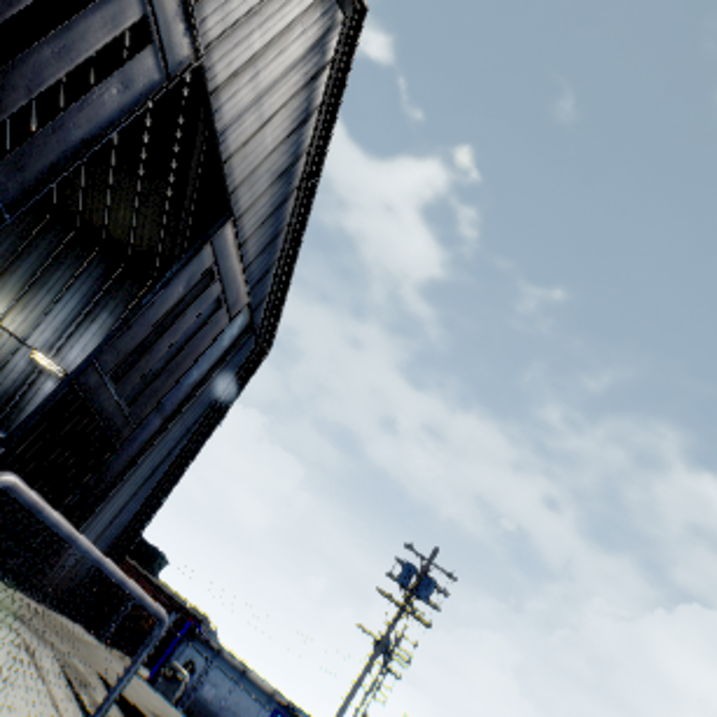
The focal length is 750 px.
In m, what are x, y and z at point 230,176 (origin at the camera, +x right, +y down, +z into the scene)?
(-3.52, -5.08, 19.72)

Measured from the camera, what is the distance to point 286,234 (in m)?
24.8

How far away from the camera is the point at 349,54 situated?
21.2m

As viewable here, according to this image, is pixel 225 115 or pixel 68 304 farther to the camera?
pixel 68 304

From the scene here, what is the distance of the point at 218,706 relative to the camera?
34.7 meters

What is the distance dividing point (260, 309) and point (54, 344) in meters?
8.94

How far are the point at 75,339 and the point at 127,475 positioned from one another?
7558 millimetres

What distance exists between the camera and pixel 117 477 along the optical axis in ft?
77.5

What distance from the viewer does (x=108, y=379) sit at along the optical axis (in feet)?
65.0

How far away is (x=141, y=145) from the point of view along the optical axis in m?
26.9

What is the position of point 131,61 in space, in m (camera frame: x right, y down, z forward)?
(-4.46, -5.88, 13.92)

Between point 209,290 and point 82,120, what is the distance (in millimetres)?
8604

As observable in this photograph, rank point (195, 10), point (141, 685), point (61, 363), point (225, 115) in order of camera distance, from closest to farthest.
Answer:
point (195, 10) → point (225, 115) → point (141, 685) → point (61, 363)

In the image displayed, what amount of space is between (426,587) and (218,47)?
20460mm

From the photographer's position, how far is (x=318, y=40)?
19.7 metres

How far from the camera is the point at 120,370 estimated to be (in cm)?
2039

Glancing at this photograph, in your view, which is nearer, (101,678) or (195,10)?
(195,10)

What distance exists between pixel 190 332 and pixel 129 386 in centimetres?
263

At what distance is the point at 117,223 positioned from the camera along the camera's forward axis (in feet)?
96.5

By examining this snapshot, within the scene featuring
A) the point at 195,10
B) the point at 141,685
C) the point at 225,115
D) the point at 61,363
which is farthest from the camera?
the point at 61,363

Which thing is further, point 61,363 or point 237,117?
point 61,363

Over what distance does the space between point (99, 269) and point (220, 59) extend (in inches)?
619

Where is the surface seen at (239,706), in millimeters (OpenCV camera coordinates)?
(-5187, 14514, 34659)
